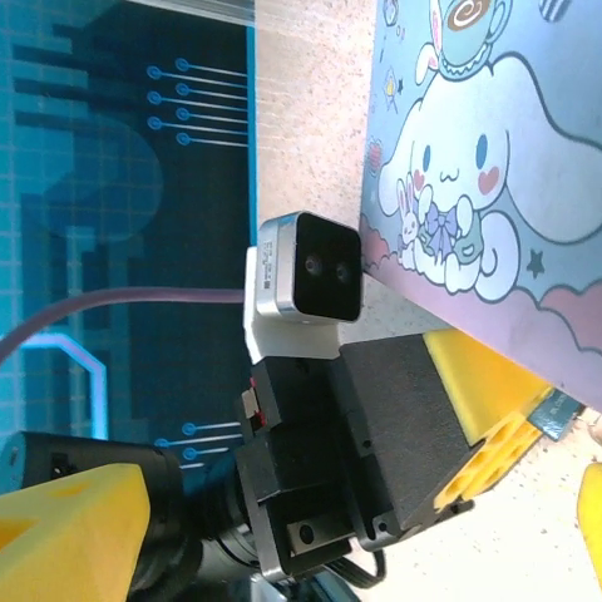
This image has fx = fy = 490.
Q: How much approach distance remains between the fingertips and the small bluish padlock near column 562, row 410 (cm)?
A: Still 4.5 centimetres.
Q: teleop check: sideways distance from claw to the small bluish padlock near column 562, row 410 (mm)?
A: Maybe 59 millimetres to the right.
